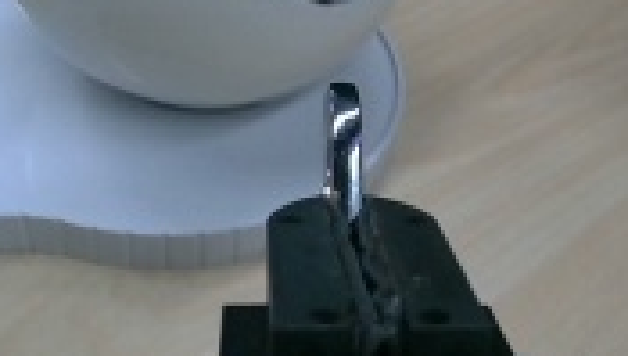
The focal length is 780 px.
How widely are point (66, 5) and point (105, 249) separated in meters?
0.069

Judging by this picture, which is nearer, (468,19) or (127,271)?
(127,271)

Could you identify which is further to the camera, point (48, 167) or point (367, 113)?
point (367, 113)

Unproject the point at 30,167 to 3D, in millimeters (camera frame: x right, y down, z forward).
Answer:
(-84, -3, 229)

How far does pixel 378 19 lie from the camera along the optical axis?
0.765 ft

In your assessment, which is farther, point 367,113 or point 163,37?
point 367,113

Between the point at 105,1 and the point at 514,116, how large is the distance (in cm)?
16.1

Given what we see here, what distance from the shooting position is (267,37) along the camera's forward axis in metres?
0.211

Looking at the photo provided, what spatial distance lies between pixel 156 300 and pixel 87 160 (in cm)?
4.9

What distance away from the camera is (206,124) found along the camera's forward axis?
253mm

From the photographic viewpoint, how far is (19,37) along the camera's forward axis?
27.2 centimetres

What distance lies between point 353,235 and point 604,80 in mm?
241

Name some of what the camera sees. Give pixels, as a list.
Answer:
- metal key ring (346, 145)

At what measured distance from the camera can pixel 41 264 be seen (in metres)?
0.221

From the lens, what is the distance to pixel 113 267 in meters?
0.224

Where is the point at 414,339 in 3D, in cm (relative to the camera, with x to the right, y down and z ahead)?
(1.0, 1.6, 7.9)

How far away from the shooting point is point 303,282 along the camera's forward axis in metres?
0.089

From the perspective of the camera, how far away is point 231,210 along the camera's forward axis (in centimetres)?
22.7
